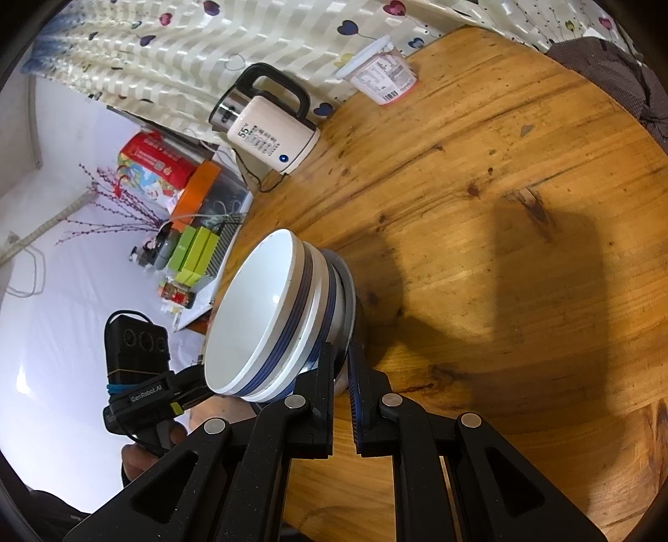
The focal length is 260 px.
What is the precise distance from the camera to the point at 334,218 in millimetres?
296

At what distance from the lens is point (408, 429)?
0.062 metres

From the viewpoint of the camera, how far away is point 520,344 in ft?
0.333

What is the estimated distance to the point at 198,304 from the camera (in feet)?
2.562

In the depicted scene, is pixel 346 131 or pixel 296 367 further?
pixel 346 131

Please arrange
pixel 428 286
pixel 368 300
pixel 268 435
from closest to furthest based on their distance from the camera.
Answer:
1. pixel 268 435
2. pixel 428 286
3. pixel 368 300

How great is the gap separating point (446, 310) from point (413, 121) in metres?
0.243

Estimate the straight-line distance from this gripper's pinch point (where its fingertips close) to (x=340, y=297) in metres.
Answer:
0.030

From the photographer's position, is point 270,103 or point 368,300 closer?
point 368,300

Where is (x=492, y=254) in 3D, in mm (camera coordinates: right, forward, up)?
(96, 133, 17)

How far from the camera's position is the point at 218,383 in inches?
5.24

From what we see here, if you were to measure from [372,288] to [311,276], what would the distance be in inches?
3.36

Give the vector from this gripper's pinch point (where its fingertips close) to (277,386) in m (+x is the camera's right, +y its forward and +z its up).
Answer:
(-0.029, -0.009, -0.016)

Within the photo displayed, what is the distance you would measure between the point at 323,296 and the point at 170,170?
2.911ft

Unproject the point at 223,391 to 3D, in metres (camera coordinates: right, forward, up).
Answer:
(-0.058, 0.118, -0.057)

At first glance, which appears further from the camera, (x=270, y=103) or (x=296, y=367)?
(x=270, y=103)

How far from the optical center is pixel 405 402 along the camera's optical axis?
7.5 cm

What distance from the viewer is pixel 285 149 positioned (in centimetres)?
49.3

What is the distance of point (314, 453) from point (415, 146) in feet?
0.900

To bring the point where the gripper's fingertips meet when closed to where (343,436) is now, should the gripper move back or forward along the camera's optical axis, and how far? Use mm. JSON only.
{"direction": "forward", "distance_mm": 31}

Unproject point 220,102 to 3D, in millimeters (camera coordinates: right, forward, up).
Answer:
(-237, 402, 380)

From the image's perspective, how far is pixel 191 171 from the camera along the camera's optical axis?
74.6 cm

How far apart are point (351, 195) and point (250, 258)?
158mm

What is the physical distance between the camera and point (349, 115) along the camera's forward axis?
43.5 centimetres

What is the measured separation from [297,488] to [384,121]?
0.445m

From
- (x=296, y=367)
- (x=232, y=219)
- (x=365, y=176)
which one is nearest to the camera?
(x=296, y=367)

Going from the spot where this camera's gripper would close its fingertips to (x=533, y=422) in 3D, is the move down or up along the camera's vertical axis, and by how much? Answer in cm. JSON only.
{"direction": "down", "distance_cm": 2.9}
